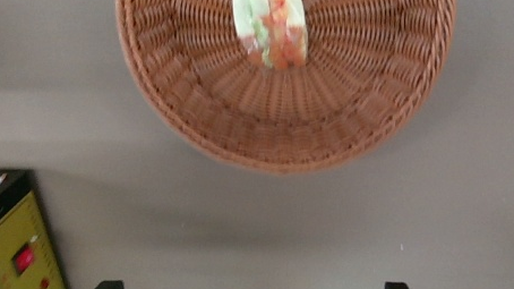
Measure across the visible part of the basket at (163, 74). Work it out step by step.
Actual size ≈ 29.2 cm
Opposite edges: (118, 21), (453, 21)
Size in the image = 453 - 118 = 335 px
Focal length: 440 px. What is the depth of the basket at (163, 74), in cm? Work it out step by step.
Distance = focal length × actual size / size in the image = 440 × 29.2 / 335 = 38.4 cm
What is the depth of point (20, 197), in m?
0.495
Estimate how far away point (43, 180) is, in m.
0.527
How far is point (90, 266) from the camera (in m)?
0.585
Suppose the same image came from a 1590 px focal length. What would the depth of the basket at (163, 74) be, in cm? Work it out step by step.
Distance = focal length × actual size / size in the image = 1590 × 29.2 / 335 = 138.6 cm
